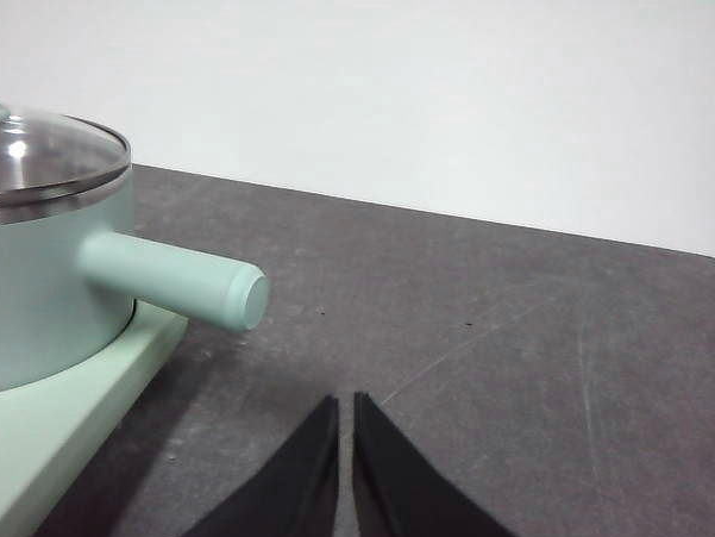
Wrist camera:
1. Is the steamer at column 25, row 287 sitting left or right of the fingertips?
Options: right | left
left
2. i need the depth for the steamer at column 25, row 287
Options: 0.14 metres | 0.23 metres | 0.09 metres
0.23 metres
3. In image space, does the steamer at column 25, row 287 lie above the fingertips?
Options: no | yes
yes
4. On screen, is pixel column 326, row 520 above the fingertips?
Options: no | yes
no
